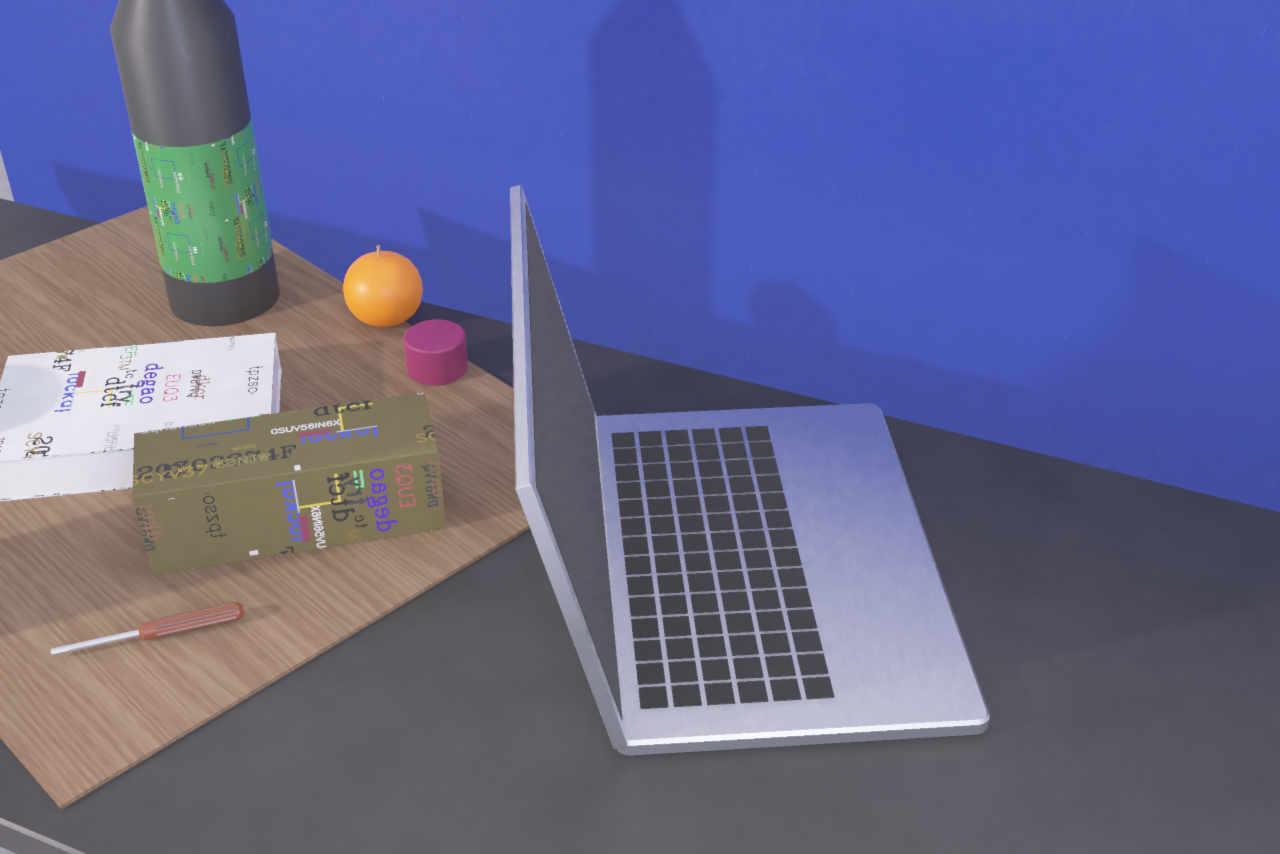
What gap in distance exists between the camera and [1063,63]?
1209mm

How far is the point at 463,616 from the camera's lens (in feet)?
3.071

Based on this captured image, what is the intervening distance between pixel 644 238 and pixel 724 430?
0.445 m

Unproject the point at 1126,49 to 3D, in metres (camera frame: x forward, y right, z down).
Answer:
(1.183, 0.380, -0.295)

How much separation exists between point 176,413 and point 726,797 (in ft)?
1.574

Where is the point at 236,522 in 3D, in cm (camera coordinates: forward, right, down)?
(95.4, -25.4, 6.0)

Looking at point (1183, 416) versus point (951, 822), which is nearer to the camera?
point (951, 822)

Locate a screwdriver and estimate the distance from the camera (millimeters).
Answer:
(169, 626), 911 millimeters

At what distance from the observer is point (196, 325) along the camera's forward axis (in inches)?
47.32

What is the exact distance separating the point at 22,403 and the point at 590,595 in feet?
1.560

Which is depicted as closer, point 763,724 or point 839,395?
point 763,724

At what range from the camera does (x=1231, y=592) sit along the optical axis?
953mm

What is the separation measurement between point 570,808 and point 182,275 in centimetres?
58.0

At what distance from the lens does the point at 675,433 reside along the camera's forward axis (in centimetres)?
106.8

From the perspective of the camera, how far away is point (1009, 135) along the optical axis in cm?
126.1

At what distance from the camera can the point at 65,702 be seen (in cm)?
87.4

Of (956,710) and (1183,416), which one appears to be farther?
(1183,416)

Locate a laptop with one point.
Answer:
(730, 559)

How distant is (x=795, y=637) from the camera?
2.961 ft
